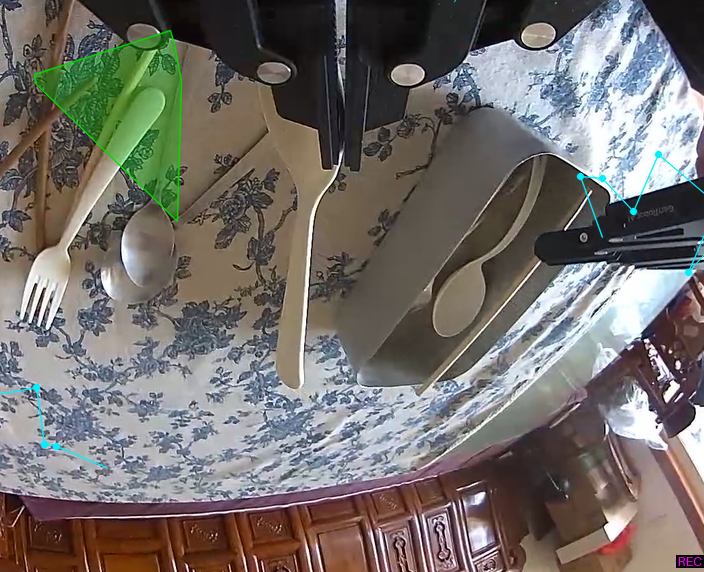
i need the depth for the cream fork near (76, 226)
~0.178 m.
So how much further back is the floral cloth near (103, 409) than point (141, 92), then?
~0.162 m.
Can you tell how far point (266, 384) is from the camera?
~0.362 m.
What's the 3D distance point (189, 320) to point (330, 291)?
~0.101 m.
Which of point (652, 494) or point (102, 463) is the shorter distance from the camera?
Point (102, 463).
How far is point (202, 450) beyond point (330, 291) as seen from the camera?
~0.139 m.
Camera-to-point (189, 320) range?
~0.268 m.
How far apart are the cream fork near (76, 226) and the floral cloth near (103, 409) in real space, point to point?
~0.210 m.
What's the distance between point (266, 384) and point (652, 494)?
~2.361 m.
